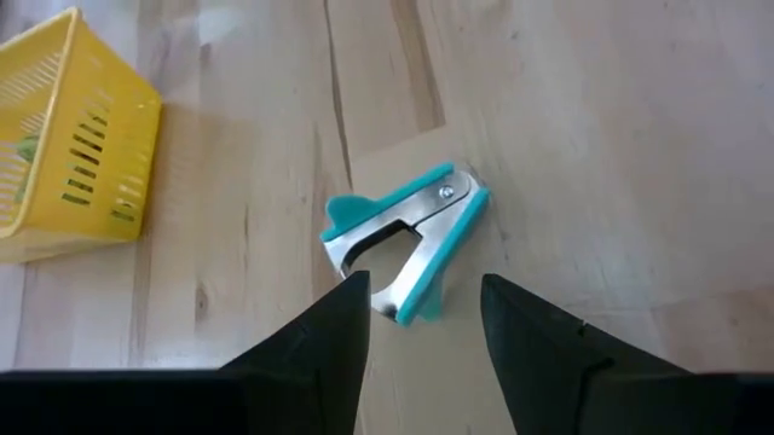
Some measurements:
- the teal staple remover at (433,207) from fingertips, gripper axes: 0.5 cm to the right, 1.4 cm up and 3.2 cm forward
